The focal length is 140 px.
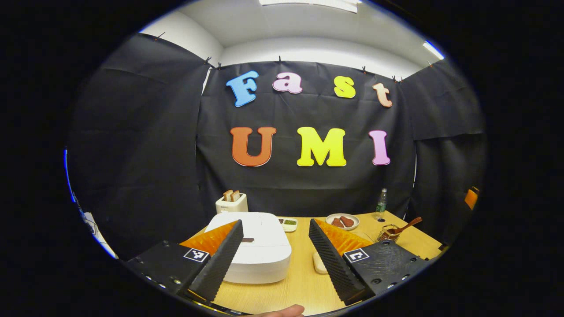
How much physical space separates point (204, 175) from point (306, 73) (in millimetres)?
1143

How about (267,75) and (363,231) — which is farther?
(267,75)

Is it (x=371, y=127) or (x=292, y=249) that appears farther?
(x=371, y=127)

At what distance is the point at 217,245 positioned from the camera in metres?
0.087

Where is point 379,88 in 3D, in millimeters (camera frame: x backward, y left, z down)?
(-803, -812, -680)

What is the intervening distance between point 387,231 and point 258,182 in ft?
2.550

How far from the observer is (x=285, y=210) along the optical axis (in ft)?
2.852

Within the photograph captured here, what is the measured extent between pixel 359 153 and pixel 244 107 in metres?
0.876

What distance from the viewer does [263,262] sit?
0.211 metres

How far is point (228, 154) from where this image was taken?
0.880 metres

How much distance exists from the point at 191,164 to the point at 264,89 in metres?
0.792

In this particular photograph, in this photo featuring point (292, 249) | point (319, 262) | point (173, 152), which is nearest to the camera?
point (319, 262)

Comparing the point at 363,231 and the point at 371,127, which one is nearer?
the point at 363,231

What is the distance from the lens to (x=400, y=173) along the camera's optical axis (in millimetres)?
729

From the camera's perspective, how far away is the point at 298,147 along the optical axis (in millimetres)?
893

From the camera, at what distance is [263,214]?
1.563ft

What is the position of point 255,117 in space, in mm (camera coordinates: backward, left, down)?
(-899, 171, -327)

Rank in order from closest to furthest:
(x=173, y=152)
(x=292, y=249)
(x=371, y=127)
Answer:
1. (x=292, y=249)
2. (x=173, y=152)
3. (x=371, y=127)

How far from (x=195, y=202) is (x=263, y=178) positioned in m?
0.533

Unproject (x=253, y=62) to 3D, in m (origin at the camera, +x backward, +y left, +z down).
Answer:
(-0.900, 0.238, -0.946)

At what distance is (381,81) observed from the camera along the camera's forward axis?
80.6 cm

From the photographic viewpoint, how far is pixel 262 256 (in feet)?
0.773

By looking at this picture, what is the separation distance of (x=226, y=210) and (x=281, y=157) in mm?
490
